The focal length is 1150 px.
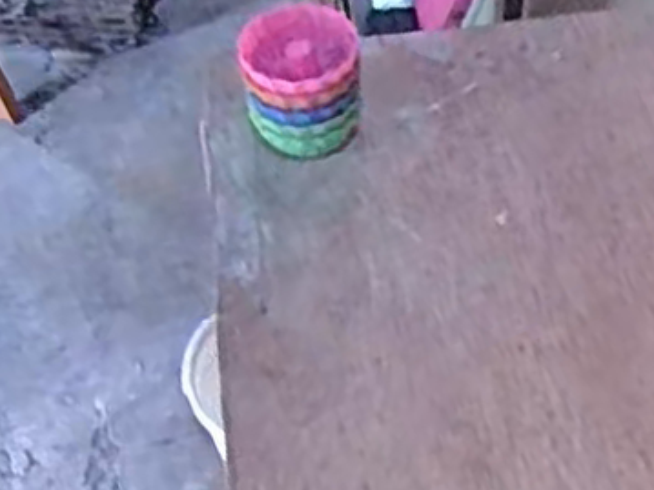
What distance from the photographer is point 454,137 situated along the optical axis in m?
0.636

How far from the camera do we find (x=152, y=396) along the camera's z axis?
65.33 inches

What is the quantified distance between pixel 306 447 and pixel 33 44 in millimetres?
1759

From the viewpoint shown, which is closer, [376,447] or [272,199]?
[376,447]

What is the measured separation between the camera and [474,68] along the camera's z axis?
66.4 cm

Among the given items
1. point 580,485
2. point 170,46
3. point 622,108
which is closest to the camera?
point 580,485

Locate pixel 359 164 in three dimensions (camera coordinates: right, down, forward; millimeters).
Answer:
(18, -44, 627)

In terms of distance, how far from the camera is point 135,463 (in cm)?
163.2

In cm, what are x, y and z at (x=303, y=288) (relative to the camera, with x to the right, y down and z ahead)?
(-1.2, 2.2, 58.0)

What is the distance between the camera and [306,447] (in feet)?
1.742

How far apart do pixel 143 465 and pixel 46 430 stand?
158 mm

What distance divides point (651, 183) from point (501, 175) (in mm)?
81

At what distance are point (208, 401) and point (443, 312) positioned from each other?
80.4 centimetres

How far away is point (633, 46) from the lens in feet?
2.209

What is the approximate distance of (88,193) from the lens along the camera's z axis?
1924 millimetres

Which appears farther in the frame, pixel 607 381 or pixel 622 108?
pixel 622 108

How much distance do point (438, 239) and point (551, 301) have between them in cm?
6.6

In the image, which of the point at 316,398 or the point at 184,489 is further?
the point at 184,489

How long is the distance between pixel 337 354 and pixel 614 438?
0.137m

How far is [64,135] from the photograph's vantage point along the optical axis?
2.023 meters

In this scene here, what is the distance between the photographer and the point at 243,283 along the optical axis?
58.2cm

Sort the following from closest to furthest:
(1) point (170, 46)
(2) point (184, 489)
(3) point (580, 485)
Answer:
1. (3) point (580, 485)
2. (2) point (184, 489)
3. (1) point (170, 46)

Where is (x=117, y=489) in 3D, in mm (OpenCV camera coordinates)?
(-288, 336, 1618)
